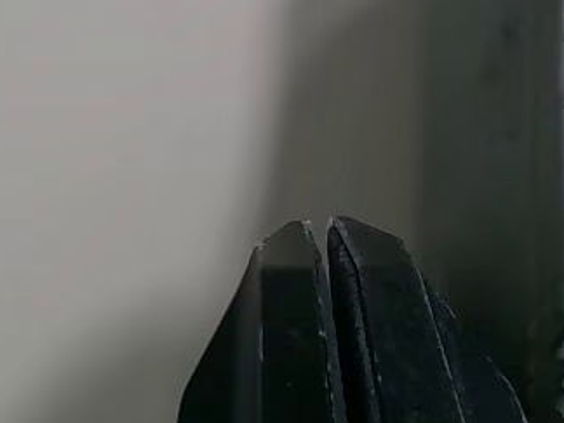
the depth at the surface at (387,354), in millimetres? 66 millimetres.
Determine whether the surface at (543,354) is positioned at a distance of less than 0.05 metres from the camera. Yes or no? No.
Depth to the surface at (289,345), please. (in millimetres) 66 millimetres.
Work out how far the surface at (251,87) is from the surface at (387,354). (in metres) 0.095 metres.
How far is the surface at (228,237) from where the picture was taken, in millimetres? 132 millimetres.
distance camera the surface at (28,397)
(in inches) 4.5 inches.
